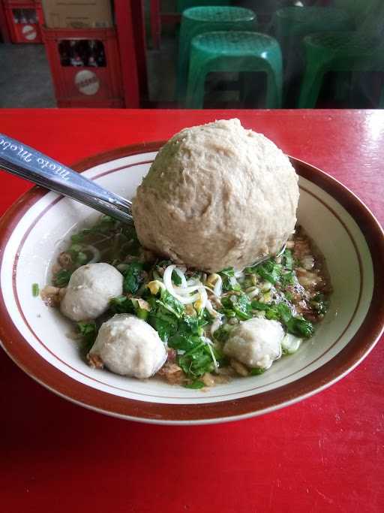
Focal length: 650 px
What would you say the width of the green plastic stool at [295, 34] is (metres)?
0.33 m
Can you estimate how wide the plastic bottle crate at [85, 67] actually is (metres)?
0.28 m
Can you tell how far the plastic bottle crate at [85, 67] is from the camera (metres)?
2.43 m
